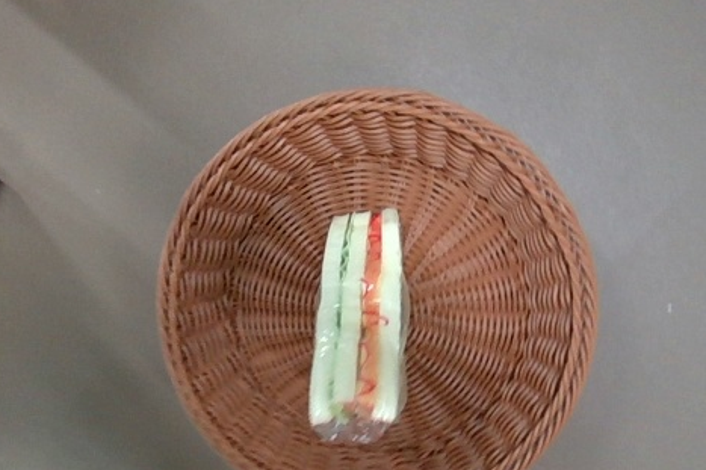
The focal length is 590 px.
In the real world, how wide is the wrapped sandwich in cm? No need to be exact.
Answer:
5 centimetres.
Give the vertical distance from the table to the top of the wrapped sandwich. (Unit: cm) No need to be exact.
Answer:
12 centimetres.
